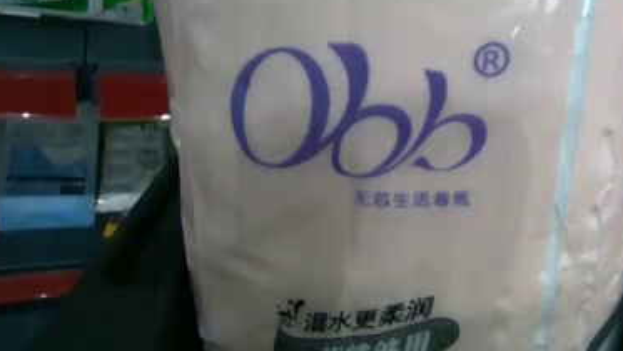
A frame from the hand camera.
<question>Work out how far the surface at column 35, row 258 is from the cream tissue pack located at column 403, row 94. Give it in m.</question>
<answer>The distance from the surface at column 35, row 258 to the cream tissue pack located at column 403, row 94 is 0.779 m.</answer>
<question>How far is the surface at column 525, row 4 located from the surface at column 326, row 77? Give it in m.</question>
<answer>The distance from the surface at column 525, row 4 to the surface at column 326, row 77 is 0.023 m.</answer>
<question>Ranking the surface at column 525, row 4 and the surface at column 35, row 258 by distance from the camera, which comes out farther?</question>
<answer>Of the pair the surface at column 525, row 4 and the surface at column 35, row 258, the one farther out is the surface at column 35, row 258.</answer>
<question>Measure how far the surface at column 261, row 184 and the surface at column 201, row 39 are from each other. Give it in m.</question>
<answer>The segment joining the surface at column 261, row 184 and the surface at column 201, row 39 has a length of 0.019 m.</answer>
<question>Distance between the surface at column 455, row 266 and the surface at column 485, row 107 please
Give it in m.</question>
<answer>Between the surface at column 455, row 266 and the surface at column 485, row 107, the distance is 0.021 m.</answer>
<question>What distance separates the cream tissue pack located at column 403, row 94 from the camera? Give it in m.</question>
<answer>Looking through the camera, the cream tissue pack located at column 403, row 94 is about 0.061 m away.</answer>
<question>How far back from the lens is the surface at column 326, row 77? Give it in m.</question>
<answer>The z-distance from the camera to the surface at column 326, row 77 is 0.061 m.</answer>
<question>Say the depth of the surface at column 261, row 184. Give it in m.</question>
<answer>Along the camera's viewing axis, the surface at column 261, row 184 is 0.068 m out.</answer>
